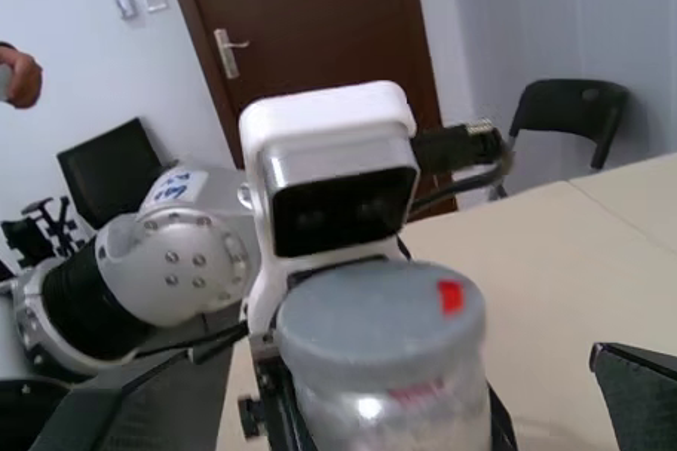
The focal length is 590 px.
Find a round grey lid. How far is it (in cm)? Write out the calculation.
Location: (374, 325)
Edges: (276, 326), (484, 326)
Size in the image = 484 - 276 = 208 px
Actual size ≈ 4.7 cm
Distance = focal length · actual size / size in the image = 590 · 4.7 / 208 = 13.3 cm
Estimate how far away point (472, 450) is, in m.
0.134
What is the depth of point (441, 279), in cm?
14.2
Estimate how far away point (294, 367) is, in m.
0.133
